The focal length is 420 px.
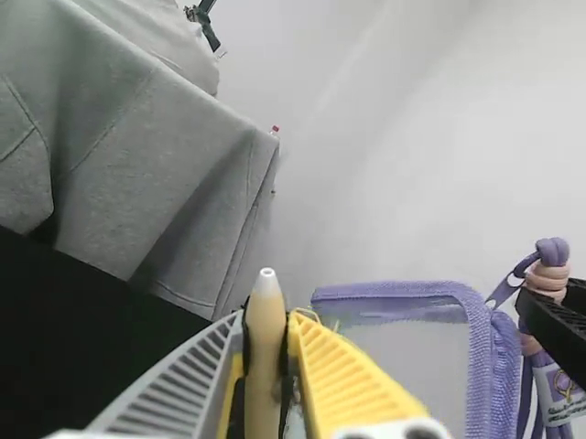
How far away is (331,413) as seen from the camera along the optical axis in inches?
3.24

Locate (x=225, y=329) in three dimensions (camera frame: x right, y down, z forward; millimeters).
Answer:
(-16, 31, 114)

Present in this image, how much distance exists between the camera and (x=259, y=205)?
0.764 m

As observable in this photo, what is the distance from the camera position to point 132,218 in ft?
2.122

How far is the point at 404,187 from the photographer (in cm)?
131.1

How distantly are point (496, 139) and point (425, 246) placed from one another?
0.333 metres

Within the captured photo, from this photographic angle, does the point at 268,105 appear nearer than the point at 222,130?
No

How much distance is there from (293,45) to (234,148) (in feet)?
4.013

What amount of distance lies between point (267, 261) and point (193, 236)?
1.073 metres

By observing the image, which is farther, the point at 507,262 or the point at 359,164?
the point at 359,164

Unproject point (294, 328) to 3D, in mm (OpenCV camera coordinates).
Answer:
(3, 34, 122)

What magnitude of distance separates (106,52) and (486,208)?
2.897 feet

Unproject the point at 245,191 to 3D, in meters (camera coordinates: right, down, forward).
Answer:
(-0.064, -0.040, 0.714)

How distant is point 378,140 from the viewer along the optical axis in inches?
60.66

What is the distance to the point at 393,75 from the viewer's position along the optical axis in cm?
161.1

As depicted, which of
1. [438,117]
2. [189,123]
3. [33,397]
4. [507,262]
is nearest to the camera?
[33,397]

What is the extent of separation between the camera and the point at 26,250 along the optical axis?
1.470ft

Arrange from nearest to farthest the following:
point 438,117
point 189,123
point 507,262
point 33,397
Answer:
point 33,397
point 189,123
point 507,262
point 438,117

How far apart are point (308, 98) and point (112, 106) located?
1.309 meters

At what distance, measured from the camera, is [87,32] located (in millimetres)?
525

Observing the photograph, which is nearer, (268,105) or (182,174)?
(182,174)

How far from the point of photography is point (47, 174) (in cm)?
57.5

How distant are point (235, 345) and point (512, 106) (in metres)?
1.209
